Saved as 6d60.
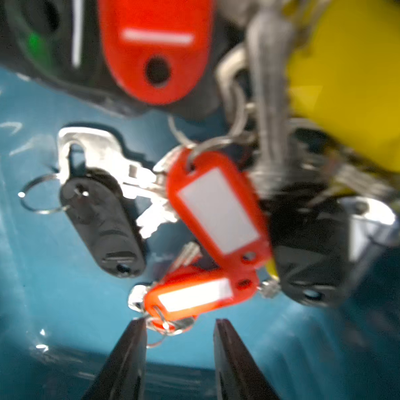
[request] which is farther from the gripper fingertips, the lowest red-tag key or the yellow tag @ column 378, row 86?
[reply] The yellow tag
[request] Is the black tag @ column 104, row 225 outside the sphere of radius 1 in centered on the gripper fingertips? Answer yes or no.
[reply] Yes
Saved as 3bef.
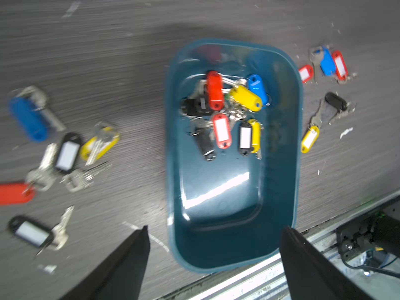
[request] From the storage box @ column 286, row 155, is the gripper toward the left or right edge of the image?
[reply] Left
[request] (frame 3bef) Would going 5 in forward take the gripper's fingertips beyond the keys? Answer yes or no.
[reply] No
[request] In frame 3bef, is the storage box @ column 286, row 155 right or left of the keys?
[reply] Right
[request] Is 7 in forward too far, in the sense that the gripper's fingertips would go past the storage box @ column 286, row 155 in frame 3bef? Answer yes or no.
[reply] Yes
